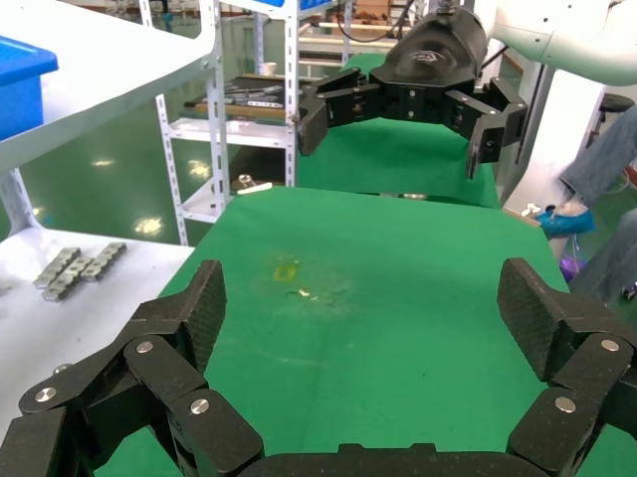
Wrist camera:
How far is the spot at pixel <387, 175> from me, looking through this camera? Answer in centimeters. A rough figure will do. Roughly 119 cm.
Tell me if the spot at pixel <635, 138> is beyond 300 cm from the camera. No.
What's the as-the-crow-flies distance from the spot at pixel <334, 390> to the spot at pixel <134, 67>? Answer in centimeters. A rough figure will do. Roughly 49 cm.
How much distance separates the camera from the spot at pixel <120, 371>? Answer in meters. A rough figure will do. Roughly 0.11 m.
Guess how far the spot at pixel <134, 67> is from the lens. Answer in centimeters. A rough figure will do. Roughly 59 cm.
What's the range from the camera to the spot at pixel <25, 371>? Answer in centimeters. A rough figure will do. Roughly 55 cm.
